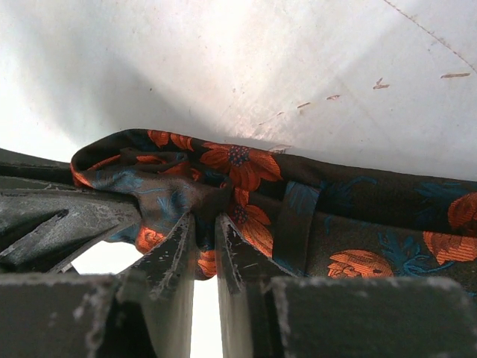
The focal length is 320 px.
how far to the fabric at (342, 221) from the fingertips
Tell me briefly.

Estimated at 6.1 cm.

